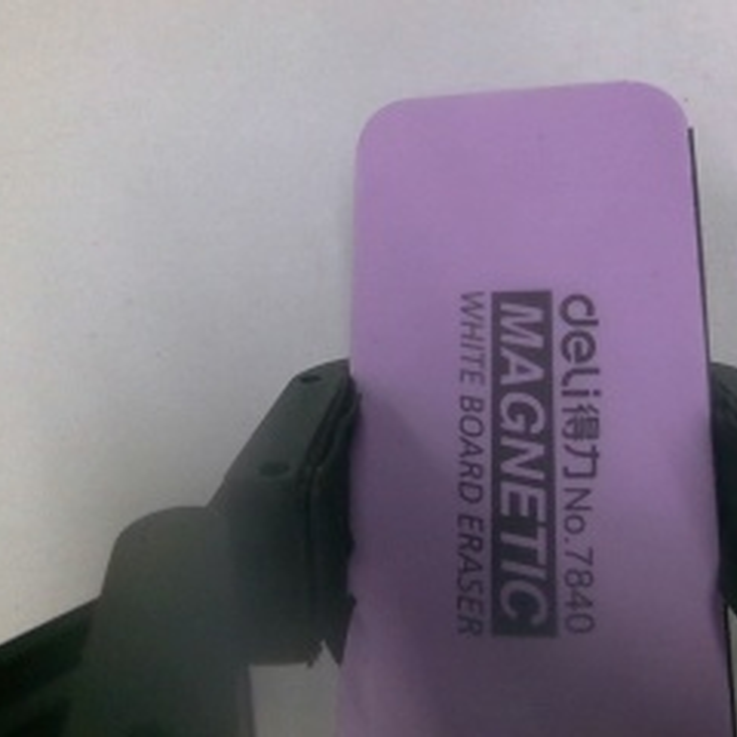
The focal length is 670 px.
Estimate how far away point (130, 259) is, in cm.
13.4
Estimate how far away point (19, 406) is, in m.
0.13
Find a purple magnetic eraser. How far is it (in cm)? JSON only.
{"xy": [538, 624], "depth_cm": 8.0}
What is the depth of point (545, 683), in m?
0.08
